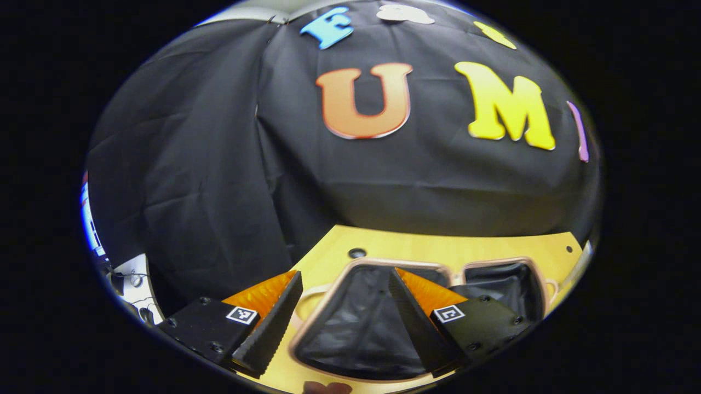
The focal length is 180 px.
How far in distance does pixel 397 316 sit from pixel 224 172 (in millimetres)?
596

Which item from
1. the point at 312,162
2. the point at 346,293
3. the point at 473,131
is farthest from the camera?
the point at 312,162

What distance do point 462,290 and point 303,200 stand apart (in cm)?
54.2

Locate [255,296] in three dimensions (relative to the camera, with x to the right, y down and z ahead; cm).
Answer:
(-6.0, 7.1, 8.2)

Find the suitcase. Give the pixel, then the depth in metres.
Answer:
[350,328], 0.181 metres

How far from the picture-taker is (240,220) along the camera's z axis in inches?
19.07

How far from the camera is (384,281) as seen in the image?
27.8 cm

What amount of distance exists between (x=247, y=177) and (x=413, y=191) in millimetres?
505

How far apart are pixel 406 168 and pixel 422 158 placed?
0.168 ft

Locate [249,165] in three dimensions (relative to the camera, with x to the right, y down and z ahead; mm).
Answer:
(-324, -122, 487)

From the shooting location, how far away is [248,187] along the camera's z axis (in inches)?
19.43

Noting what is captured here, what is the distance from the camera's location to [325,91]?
42.8cm

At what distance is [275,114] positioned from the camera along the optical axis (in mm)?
471

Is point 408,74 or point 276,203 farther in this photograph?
point 276,203

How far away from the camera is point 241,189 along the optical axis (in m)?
0.479

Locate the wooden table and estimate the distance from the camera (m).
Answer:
(438, 248), 0.413 m

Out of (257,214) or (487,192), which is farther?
(257,214)

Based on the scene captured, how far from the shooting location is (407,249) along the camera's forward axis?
1.409 feet

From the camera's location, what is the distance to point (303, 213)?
0.601 m
